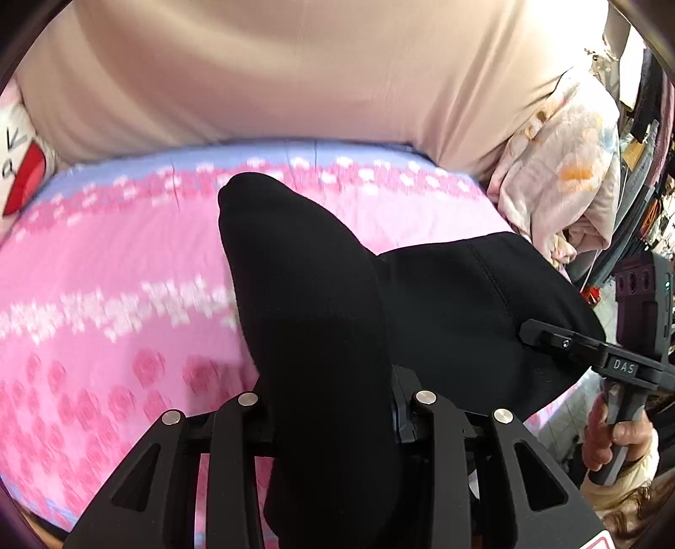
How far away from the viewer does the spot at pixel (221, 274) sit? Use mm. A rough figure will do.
~287 millimeters.
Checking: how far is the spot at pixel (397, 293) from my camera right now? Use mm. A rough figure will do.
~181 millimeters.
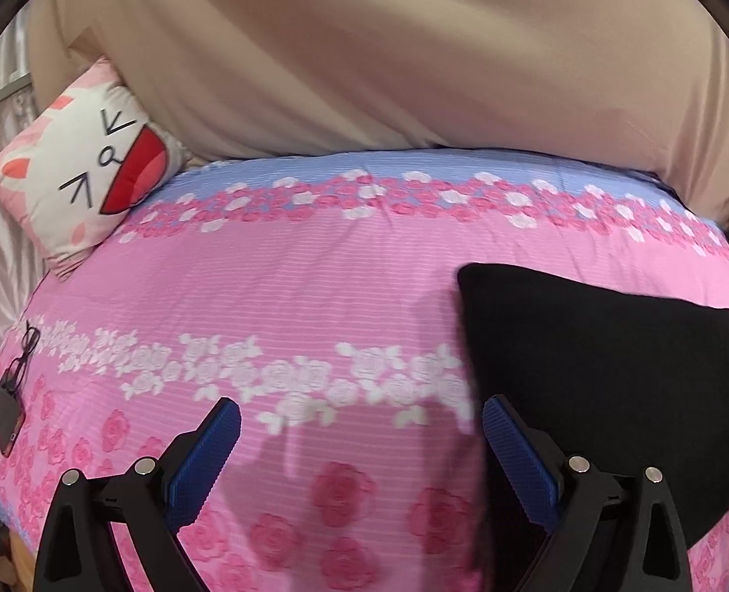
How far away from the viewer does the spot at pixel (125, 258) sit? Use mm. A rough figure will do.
~354 millimeters.
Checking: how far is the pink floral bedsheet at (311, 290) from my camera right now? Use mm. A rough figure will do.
~266 millimeters.
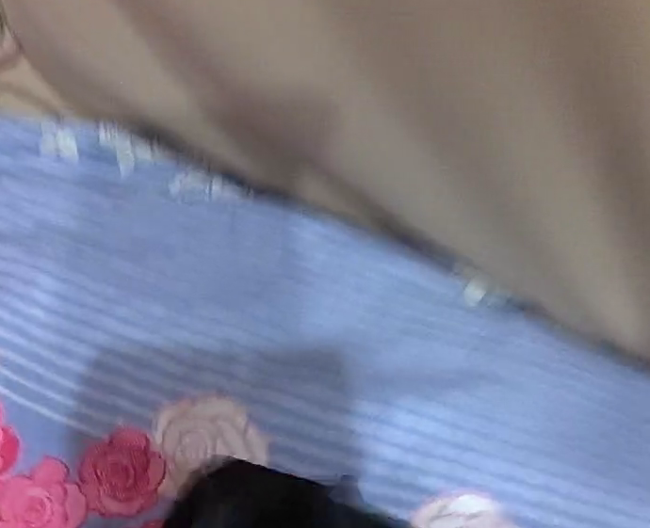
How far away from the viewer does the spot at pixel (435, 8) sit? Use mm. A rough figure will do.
~135 millimeters.
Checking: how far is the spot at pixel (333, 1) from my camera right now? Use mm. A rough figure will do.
~147 millimeters.
